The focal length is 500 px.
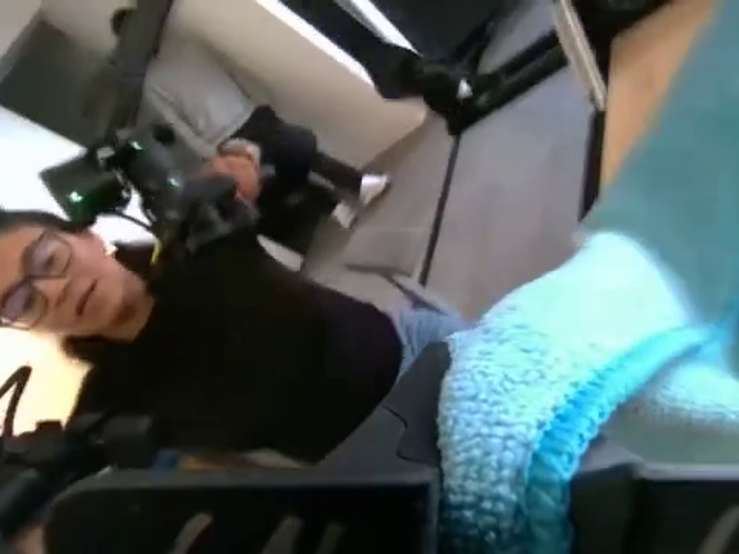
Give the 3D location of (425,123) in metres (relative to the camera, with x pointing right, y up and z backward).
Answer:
(0.340, 0.913, -2.957)

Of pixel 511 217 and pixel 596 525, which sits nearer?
pixel 596 525

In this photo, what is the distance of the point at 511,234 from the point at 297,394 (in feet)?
4.252

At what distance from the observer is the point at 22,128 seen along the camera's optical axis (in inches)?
88.67

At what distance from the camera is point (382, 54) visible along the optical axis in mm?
687

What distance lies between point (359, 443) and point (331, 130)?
3246 millimetres

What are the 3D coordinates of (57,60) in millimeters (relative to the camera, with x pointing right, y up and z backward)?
(-1391, 968, -2321)

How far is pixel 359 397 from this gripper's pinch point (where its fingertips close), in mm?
673

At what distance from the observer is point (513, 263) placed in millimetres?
1737

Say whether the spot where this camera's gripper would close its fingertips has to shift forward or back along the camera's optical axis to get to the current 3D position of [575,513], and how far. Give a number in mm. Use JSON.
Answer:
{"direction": "back", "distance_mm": 63}

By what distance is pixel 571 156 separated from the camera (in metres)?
1.725

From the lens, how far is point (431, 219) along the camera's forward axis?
7.782 feet

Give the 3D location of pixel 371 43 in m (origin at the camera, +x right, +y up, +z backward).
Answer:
(0.004, 0.318, -0.680)

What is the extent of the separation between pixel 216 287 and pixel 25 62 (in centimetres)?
222.7

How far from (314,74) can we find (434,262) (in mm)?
1405

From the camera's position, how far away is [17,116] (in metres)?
2.252

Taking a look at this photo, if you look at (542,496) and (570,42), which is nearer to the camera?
(542,496)

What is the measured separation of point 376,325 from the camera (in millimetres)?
812

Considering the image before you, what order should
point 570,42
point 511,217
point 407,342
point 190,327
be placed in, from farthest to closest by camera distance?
point 511,217 > point 407,342 > point 190,327 > point 570,42

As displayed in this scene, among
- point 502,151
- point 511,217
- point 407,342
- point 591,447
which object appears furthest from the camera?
point 502,151

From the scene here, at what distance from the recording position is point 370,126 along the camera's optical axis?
3128 mm

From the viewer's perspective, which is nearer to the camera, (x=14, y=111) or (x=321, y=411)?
(x=321, y=411)

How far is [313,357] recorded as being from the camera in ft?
2.440

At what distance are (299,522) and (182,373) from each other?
2.379 feet

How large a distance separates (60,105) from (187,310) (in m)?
2.125

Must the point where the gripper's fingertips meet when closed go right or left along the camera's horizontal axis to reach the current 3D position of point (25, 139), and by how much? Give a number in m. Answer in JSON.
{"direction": "left", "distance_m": 1.504}

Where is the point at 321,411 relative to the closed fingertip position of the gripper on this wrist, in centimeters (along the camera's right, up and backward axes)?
(-8.8, -17.9, -63.2)
